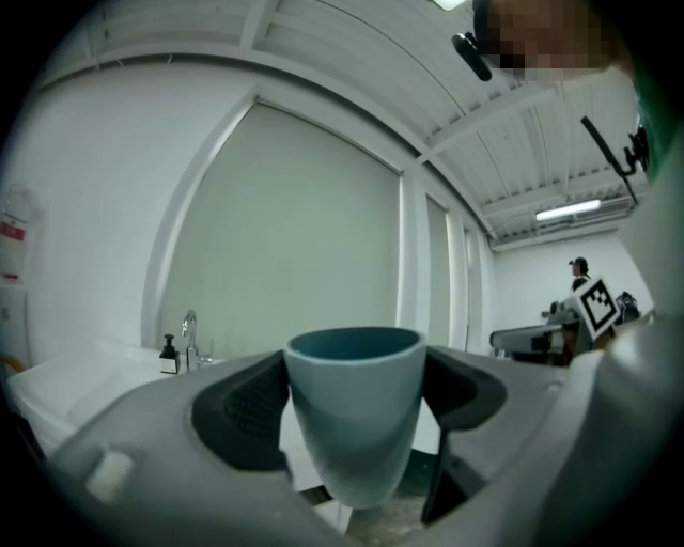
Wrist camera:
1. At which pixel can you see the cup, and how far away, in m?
(355,418), 0.06 metres
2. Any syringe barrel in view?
No.
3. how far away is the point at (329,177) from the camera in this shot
1.19 metres.
